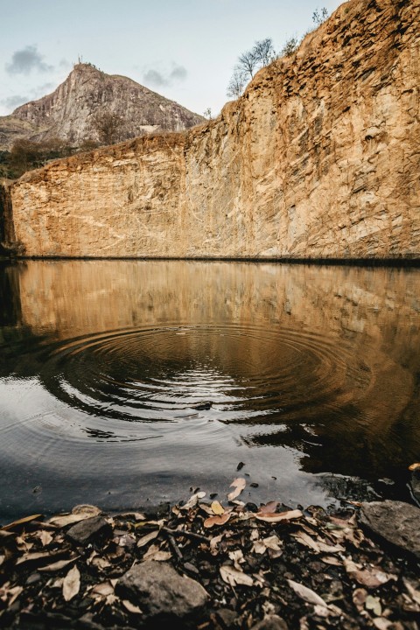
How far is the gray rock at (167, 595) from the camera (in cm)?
125.9
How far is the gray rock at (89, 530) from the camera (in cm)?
157.3
